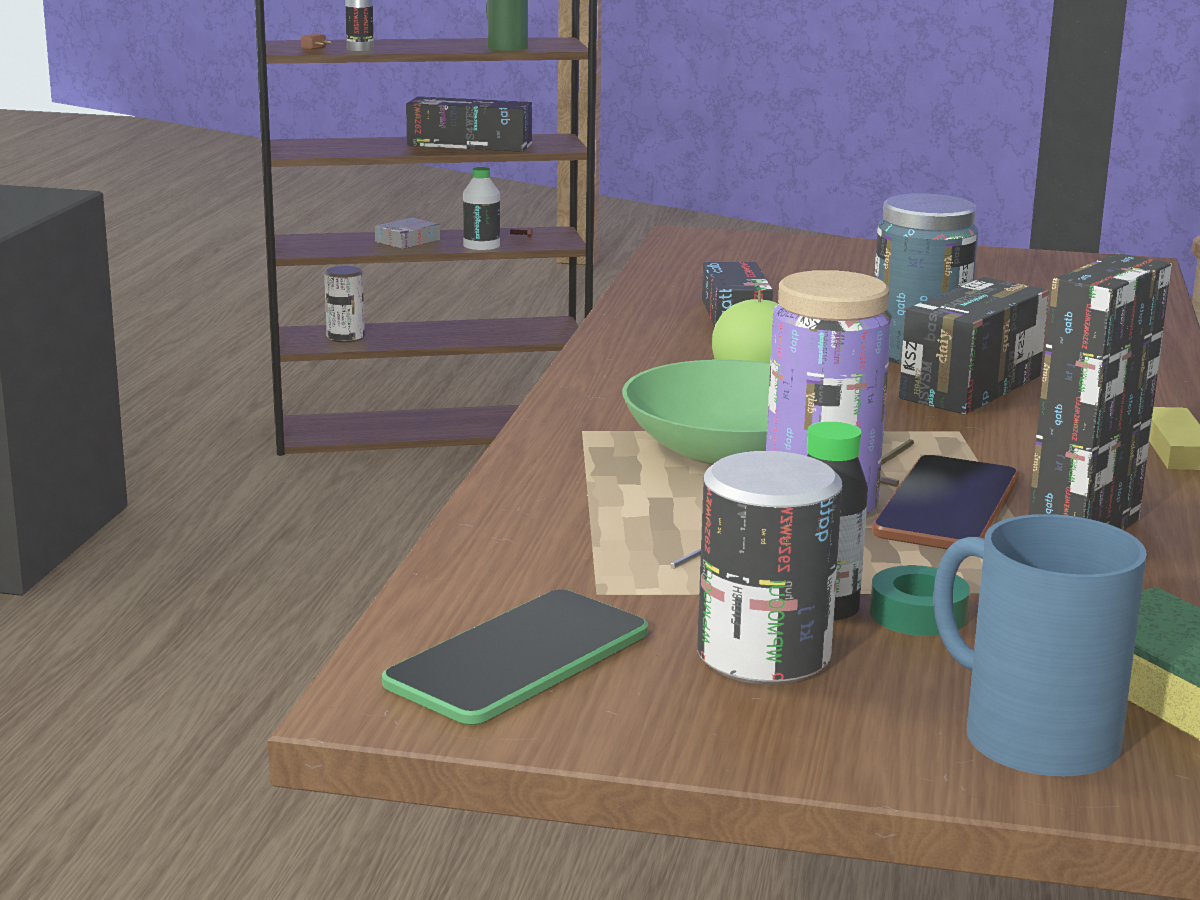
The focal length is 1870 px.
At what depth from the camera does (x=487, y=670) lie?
1002 millimetres

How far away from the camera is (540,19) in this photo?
5.10m

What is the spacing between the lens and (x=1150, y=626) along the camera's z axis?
3.297ft

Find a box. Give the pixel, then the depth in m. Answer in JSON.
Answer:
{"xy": [1099, 389], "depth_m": 1.133}

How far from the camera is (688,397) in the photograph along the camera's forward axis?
4.578 feet

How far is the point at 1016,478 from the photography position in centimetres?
128.5

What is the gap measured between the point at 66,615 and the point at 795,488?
186.6 centimetres

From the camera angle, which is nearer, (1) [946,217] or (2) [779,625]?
(2) [779,625]

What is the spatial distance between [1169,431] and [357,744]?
2.258ft

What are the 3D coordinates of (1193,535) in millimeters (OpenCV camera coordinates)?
(385, 55, 1213)

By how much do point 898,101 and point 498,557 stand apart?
11.856ft

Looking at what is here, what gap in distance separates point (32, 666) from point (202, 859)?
1.810ft

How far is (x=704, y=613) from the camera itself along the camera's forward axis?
3.337 feet

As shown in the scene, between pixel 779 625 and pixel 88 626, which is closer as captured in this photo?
pixel 779 625

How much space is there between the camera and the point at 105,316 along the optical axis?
2862 millimetres

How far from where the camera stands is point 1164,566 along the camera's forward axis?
45.89 inches

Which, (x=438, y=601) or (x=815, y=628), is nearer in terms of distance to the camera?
(x=815, y=628)

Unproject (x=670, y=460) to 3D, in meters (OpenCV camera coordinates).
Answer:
(0.050, 0.007, 1.325)
